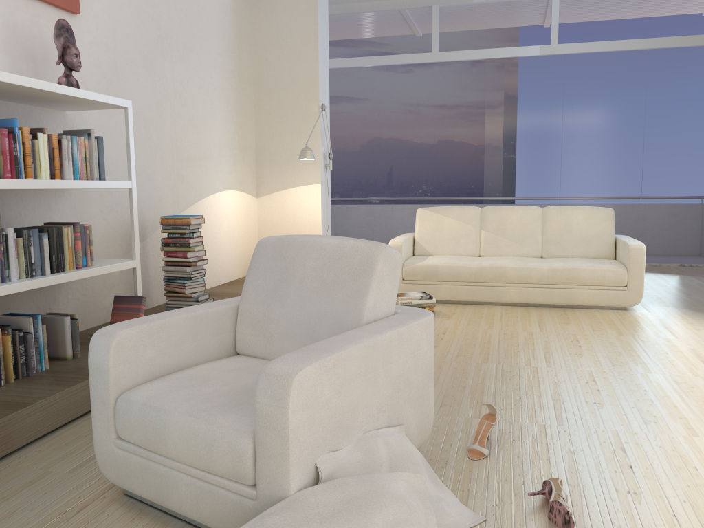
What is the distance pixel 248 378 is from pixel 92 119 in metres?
2.59

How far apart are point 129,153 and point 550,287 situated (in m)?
3.54

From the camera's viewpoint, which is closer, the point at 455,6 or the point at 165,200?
the point at 165,200

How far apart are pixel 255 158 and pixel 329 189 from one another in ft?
2.77

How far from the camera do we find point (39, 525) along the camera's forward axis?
6.27 ft

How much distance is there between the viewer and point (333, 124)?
13030 mm

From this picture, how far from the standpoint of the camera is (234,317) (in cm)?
248

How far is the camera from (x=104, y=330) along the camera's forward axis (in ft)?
6.88

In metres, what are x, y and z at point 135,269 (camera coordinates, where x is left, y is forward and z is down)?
(1.29, 3.63, 0.03)

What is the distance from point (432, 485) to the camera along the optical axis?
6.53ft

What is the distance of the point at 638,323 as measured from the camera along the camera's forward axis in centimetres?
464

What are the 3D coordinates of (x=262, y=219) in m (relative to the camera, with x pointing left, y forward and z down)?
(0.95, 6.45, -0.47)

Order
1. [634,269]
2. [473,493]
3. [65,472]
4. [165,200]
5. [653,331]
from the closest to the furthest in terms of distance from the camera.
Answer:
1. [473,493]
2. [65,472]
3. [653,331]
4. [165,200]
5. [634,269]

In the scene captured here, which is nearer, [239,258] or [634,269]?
[634,269]

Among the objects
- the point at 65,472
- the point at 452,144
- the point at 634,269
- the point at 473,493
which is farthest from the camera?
the point at 452,144

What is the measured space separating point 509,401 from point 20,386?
2287 millimetres

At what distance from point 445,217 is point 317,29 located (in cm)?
225

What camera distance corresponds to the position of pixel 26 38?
11.0ft

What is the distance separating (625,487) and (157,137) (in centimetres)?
389

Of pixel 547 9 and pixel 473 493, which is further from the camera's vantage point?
pixel 547 9

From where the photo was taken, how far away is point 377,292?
2170 millimetres

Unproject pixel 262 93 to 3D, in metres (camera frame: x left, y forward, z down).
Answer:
(0.92, 6.28, -1.75)

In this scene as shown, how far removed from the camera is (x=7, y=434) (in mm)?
2403
